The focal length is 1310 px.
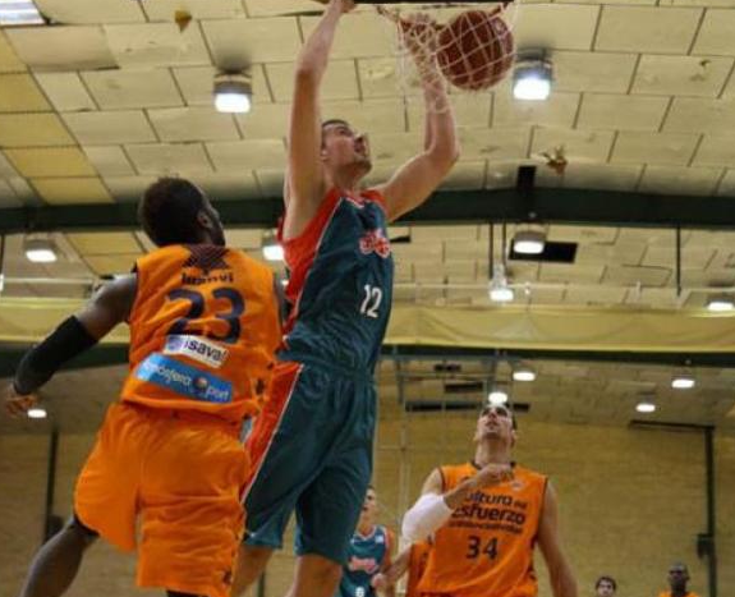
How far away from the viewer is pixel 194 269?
3.91 m

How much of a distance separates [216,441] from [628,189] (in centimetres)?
1205

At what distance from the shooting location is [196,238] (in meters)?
4.12

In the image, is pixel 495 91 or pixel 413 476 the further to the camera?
pixel 413 476

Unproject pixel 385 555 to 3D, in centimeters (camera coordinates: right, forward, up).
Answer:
(16, 1140, -224)

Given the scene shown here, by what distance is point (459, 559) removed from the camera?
6356mm

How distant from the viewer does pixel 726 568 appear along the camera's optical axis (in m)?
24.7

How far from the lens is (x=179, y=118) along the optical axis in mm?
13098

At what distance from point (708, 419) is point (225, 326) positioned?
72.5 ft

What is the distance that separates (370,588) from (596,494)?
15668 mm

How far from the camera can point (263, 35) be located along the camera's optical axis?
11.3 m

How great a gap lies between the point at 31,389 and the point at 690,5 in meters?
8.23

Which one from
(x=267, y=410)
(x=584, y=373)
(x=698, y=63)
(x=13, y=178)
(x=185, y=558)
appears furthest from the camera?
(x=584, y=373)

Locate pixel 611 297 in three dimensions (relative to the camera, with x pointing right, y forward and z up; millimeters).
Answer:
(3434, 18433, 18)

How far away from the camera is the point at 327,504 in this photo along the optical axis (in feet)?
13.9

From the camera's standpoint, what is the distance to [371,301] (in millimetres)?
4411

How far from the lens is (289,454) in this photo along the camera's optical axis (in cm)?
419

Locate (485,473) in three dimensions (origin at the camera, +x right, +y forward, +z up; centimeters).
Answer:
(54, 607, -81)

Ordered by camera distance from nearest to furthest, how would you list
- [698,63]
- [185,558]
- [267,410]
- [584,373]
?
[185,558]
[267,410]
[698,63]
[584,373]

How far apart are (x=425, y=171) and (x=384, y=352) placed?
14.0 m

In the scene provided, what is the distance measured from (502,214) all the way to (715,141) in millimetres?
2727

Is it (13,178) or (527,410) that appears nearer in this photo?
(13,178)
